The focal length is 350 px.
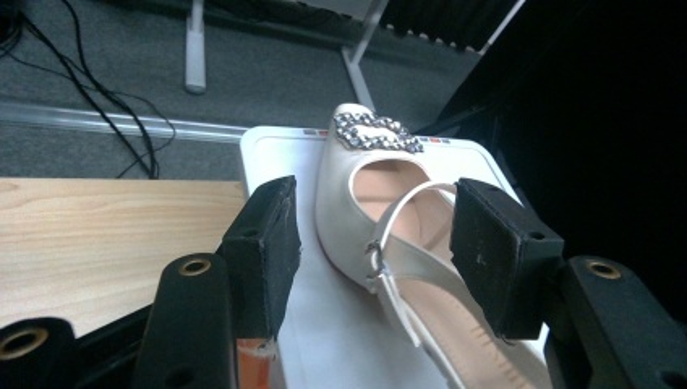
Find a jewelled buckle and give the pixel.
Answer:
(363, 136)

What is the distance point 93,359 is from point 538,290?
0.285ft

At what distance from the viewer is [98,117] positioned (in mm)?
1088

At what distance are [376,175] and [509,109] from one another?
1323 mm

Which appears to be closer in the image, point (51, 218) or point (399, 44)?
point (51, 218)

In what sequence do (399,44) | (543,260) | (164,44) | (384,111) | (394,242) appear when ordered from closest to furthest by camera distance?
(543,260), (394,242), (164,44), (384,111), (399,44)

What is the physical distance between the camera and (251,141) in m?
0.235

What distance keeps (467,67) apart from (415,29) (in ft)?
1.536

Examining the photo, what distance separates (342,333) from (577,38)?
1385mm

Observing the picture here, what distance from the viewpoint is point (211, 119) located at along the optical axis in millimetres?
1273

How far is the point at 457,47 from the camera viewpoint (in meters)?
2.492

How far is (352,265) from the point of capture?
18.2 cm

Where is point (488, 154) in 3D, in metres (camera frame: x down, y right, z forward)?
(-0.039, 0.142, 0.343)

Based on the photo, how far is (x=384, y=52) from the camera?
2.107m

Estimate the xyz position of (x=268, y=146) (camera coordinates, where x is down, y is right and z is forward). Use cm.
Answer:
(-3.3, -5.2, 24.1)

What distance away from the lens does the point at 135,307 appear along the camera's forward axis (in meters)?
0.303

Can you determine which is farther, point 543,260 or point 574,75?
point 574,75

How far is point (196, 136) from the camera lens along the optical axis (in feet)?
3.946
